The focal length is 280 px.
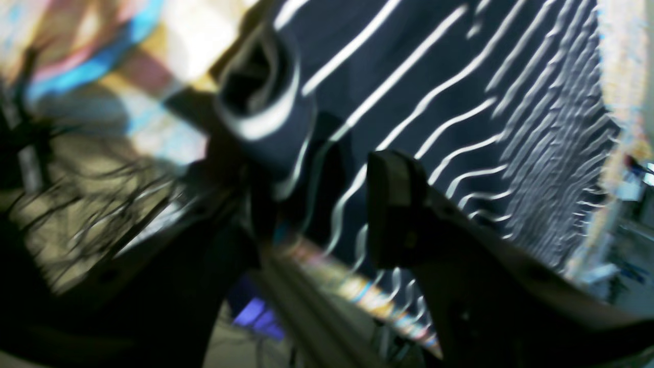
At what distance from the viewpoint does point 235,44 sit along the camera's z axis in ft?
0.306

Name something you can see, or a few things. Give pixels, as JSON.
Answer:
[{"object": "shirt", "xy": [460, 102]}]

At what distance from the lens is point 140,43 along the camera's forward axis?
0.084m

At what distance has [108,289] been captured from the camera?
0.053m

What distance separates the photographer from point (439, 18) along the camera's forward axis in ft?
0.451

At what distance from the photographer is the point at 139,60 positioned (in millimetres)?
85

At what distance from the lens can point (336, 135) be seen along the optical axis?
0.416 feet
